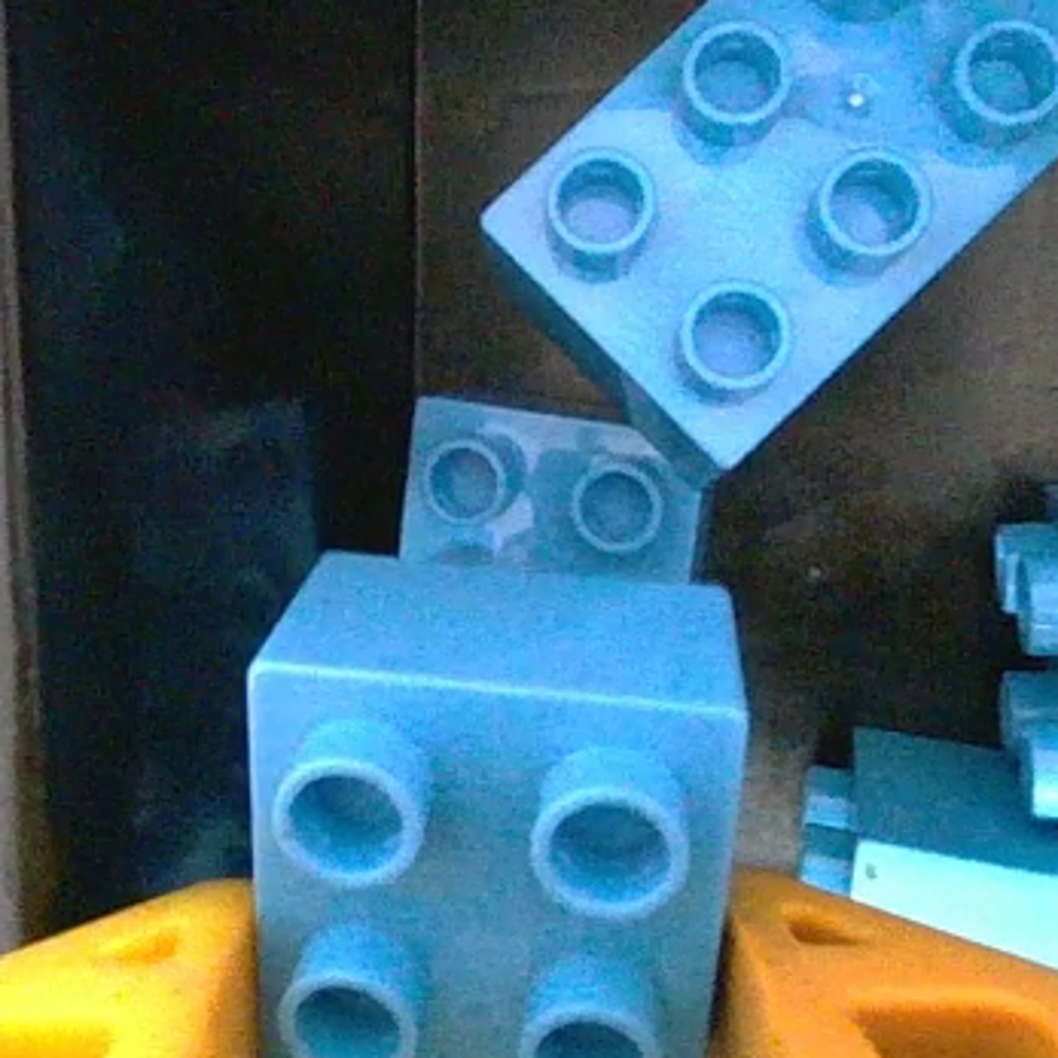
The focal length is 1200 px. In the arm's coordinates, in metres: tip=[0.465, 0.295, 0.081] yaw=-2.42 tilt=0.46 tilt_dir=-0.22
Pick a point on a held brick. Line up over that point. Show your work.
Held brick: at (504, 916)
Spot straight below the gripper: (480, 943)
Gap right in the picture ~ 0.005 m
Gap up in the picture ~ 0.007 m
Picture right, in the arm's axes = (cos(yaw), sin(yaw)) = (cos(-2.42), sin(-2.42)) = (-0.751, -0.661)
Picture up, in the arm's axes = (-sin(yaw), cos(yaw)) = (0.661, -0.751)
Move = gap right * picture right + gap up * picture up = 0.005 * (-0.751, -0.661) + 0.007 * (0.661, -0.751) = (0.001, -0.009) m
New position = tip + move = (0.465, 0.295) + (0.001, -0.009) = (0.466, 0.286) m
Length of the move = sqrt(0.001**2 + (-0.009)**2) = 0.009 m
Already lined up (within 0.02 m)? 0.009 < 0.02, so yes
